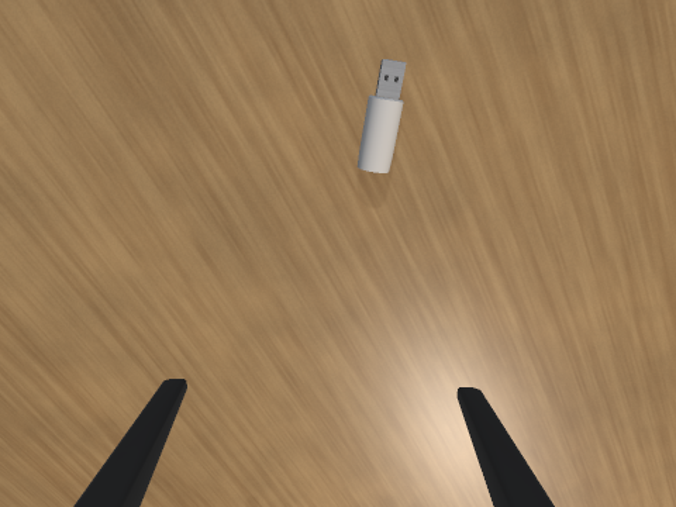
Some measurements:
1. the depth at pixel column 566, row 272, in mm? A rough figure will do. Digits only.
185
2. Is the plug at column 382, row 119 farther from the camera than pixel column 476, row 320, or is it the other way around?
pixel column 476, row 320
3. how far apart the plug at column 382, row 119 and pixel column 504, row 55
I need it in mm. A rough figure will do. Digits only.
50
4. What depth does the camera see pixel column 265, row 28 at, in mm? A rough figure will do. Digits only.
144
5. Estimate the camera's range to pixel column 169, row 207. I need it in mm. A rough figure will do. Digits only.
168
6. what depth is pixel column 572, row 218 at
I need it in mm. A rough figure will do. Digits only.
175
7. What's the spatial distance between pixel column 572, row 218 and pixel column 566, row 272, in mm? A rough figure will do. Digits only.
25
